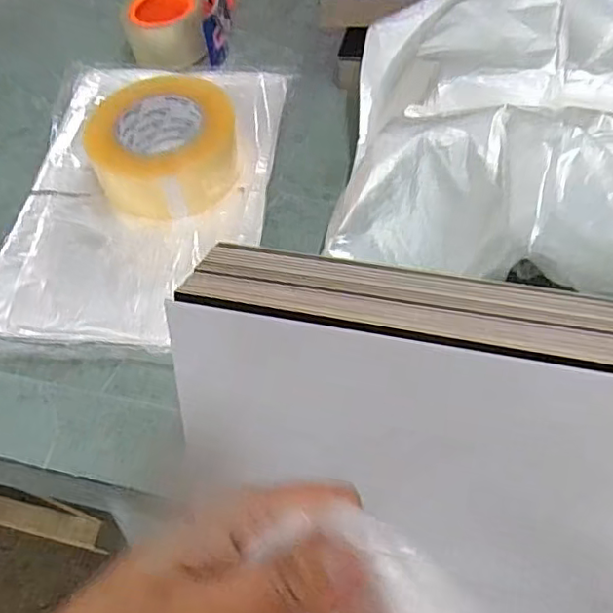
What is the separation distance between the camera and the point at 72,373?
1.486 feet

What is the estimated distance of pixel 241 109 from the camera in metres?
0.590

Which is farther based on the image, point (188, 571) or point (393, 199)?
point (393, 199)

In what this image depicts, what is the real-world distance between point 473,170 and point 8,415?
386 mm

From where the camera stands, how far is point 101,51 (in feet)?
2.419

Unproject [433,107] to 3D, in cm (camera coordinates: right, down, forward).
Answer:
(9.4, -14.8, 44.7)

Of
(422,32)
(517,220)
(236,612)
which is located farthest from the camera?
(422,32)

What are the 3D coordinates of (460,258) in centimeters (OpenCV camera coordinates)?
(11.0, -3.4, 42.2)

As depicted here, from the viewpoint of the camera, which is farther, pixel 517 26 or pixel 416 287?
pixel 517 26

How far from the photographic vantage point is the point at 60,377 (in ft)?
1.481

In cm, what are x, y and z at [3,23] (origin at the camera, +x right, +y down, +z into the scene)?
(-36.8, -34.2, 71.8)

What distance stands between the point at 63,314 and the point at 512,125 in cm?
36.4

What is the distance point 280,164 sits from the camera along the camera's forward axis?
0.590 meters

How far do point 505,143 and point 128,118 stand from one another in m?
0.337

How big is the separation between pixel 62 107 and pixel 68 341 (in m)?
0.279

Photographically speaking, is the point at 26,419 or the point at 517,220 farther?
the point at 26,419

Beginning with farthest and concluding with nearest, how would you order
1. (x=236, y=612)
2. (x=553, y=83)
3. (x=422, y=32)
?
(x=422, y=32), (x=553, y=83), (x=236, y=612)

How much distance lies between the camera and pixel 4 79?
2.267ft

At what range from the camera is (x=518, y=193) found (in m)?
0.367

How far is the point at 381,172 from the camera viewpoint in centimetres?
44.0

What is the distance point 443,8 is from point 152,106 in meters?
0.268

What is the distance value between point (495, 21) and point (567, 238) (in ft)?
0.603

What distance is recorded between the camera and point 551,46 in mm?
429
